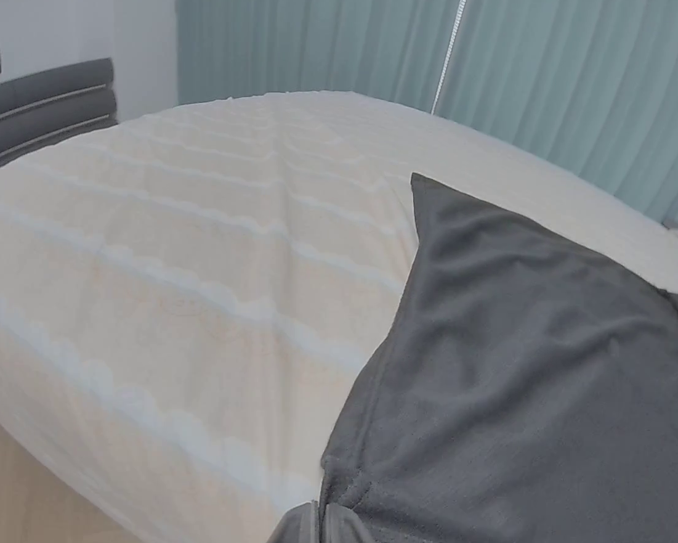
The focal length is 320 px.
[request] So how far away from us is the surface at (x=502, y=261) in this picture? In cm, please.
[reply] 25.2 cm
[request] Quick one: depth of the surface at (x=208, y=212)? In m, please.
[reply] 0.249 m
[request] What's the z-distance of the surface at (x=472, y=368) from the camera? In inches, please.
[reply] 6.1 in
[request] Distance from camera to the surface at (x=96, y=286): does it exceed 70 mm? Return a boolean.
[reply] true
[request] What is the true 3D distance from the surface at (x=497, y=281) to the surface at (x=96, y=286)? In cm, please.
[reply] 27.2 cm
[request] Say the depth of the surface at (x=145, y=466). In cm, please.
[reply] 10.8 cm
